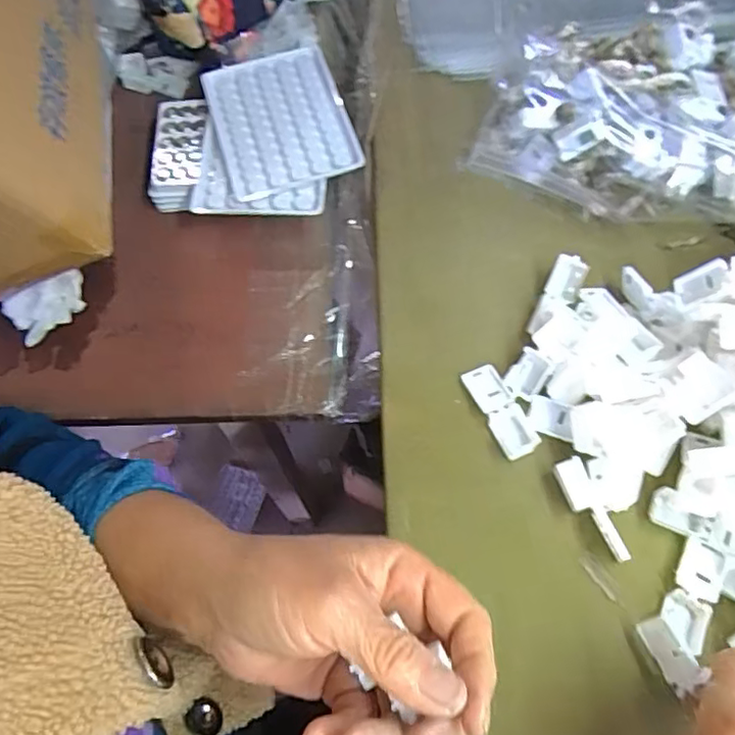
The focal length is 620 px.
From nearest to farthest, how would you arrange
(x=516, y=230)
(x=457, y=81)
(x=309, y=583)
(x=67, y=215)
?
1. (x=309, y=583)
2. (x=67, y=215)
3. (x=516, y=230)
4. (x=457, y=81)

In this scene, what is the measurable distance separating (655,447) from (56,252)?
0.35 m

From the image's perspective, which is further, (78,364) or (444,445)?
(78,364)

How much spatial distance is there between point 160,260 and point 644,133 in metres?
0.34

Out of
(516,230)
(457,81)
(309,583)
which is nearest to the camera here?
(309,583)

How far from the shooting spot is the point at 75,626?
250mm

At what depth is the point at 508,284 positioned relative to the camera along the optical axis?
383 mm

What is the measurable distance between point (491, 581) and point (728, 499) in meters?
0.12

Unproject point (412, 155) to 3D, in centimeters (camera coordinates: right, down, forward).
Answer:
(3.2, -14.8, 43.3)

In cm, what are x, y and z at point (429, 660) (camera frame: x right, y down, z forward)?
(2.3, 10.8, 22.8)

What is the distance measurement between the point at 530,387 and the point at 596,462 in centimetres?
5.4

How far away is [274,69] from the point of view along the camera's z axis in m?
0.48

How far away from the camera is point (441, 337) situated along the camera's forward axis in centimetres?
37.0

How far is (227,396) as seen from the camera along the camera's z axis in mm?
409

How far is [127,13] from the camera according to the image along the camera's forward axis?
0.45 meters

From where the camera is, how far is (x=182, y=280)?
1.465 feet

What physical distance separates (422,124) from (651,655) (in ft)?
1.17

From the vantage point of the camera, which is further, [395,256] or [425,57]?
[425,57]

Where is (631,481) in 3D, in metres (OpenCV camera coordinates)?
(0.135, 0.058, 0.317)

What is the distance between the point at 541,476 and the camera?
0.34m

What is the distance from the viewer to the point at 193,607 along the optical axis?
264 mm

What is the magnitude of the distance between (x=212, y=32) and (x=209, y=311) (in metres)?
0.22

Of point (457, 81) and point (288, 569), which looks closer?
point (288, 569)
